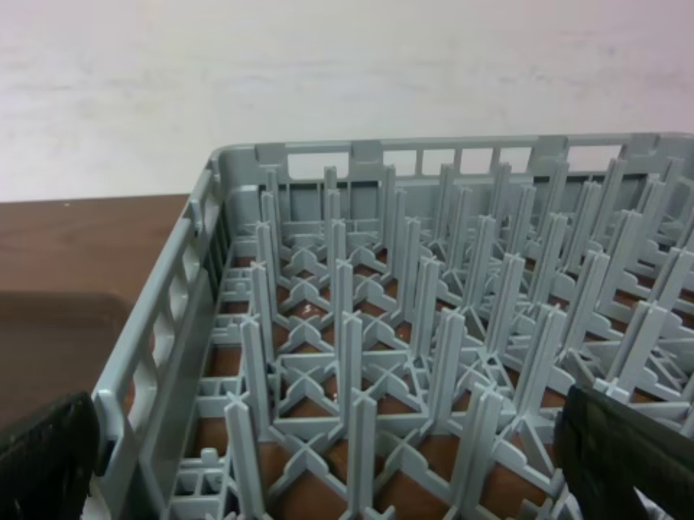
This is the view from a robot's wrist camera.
In this photo, does point 616,458 lie less than 1.4 inches from the point the shot was taken from? -> No
Please tell me the depth of point 243,474 as seen from the camera. -> Roughly 8.4 inches
Relative to the camera, is point 101,382 nearer than point 451,374? -> Yes
What depth does the camera see point 678,162 at? -> Roughly 18.8 inches
what depth is point 547,98 at -> Roughly 23.5 inches
Are the camera and point 509,435 separated by more than 6.1 inches? -> Yes
